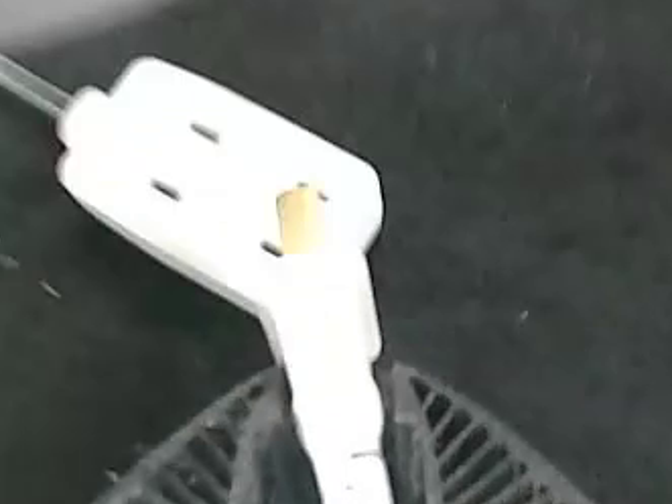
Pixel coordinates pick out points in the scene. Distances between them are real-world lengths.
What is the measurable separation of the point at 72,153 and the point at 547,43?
0.299 feet

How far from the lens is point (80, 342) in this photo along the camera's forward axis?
0.552 ft

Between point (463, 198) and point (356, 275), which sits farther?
point (463, 198)

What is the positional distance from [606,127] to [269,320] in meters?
0.08

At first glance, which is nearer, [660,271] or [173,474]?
[173,474]

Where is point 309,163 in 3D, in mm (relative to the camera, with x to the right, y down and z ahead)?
(-4, -15, 155)

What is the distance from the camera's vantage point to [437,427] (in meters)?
0.12

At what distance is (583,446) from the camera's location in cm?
16.0

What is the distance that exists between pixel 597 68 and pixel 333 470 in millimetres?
101

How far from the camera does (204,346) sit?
0.17 meters

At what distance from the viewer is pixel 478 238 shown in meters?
0.17

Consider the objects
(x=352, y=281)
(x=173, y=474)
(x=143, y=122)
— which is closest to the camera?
(x=173, y=474)

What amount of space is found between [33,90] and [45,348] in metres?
0.05

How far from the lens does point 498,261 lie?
0.17 metres

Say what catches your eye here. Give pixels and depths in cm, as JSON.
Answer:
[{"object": "white plug", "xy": [336, 381], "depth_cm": 12.2}, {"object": "outlet socket", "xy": [210, 183], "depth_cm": 15.5}]

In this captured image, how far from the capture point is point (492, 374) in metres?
0.16

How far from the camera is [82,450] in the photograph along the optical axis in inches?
6.45

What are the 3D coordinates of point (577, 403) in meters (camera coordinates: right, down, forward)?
(0.043, 0.027, 0.162)
